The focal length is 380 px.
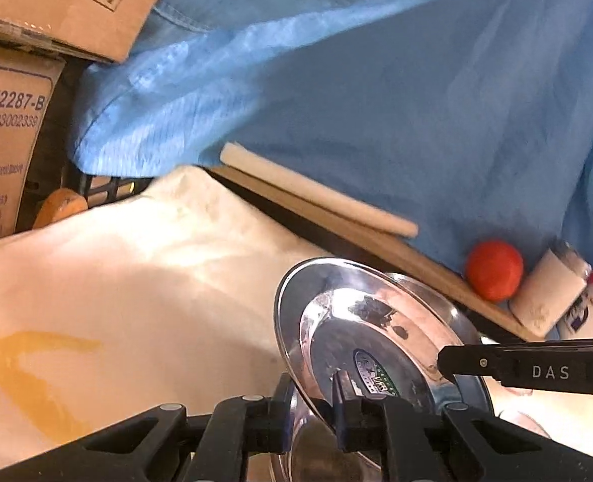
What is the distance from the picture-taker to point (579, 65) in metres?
0.310

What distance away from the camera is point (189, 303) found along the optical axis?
274 mm

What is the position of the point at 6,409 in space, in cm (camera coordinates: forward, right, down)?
(12.6, -14.0, 7.3)

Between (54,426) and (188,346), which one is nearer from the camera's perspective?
(54,426)

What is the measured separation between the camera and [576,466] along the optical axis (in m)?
0.050

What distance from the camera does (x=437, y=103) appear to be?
0.386 metres

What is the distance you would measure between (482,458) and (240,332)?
9.00 inches

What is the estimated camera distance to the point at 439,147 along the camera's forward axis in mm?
405

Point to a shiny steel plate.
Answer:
(371, 327)

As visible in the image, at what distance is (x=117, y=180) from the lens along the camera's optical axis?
1.094ft

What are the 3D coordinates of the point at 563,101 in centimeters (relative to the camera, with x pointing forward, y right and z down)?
(33.1, 29.8, -17.2)

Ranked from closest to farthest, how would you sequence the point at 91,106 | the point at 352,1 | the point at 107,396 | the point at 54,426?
the point at 54,426
the point at 107,396
the point at 352,1
the point at 91,106

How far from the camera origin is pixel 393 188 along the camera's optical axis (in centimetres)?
43.6

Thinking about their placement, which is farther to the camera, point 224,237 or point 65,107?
point 224,237

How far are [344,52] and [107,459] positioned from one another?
394 mm

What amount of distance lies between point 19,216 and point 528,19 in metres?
0.545

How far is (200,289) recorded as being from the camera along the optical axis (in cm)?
29.7

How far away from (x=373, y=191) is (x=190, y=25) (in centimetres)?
29.1
